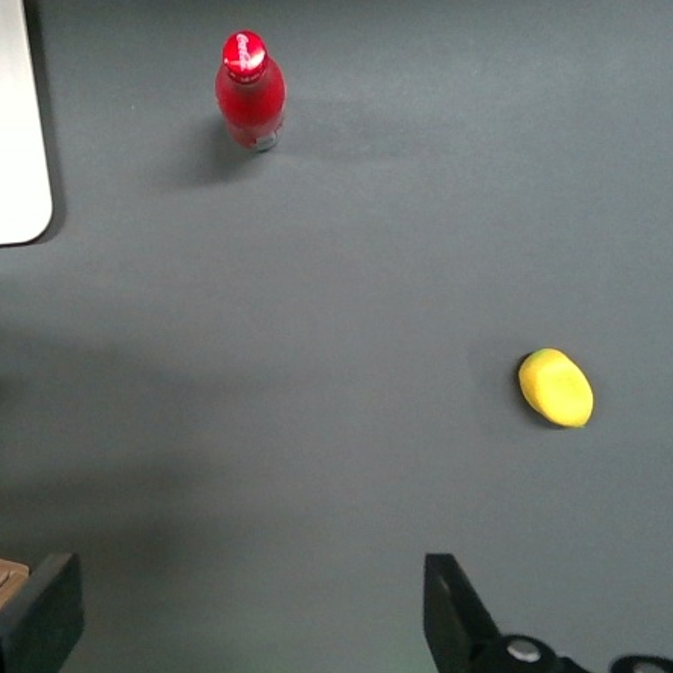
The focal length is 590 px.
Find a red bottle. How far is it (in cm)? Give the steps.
Position in the image: (250, 91)
Endpoints: (214, 90), (285, 90)
Apparent size = 285 - 214 = 71 px
True size ≈ 5.1 cm
Depth = focal length · true size / apparent size = 590 · 5.1 / 71 = 42.4 cm
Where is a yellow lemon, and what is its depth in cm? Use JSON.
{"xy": [555, 387], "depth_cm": 56.5}
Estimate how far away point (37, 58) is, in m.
0.530
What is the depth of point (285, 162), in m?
0.552
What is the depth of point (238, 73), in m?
0.370
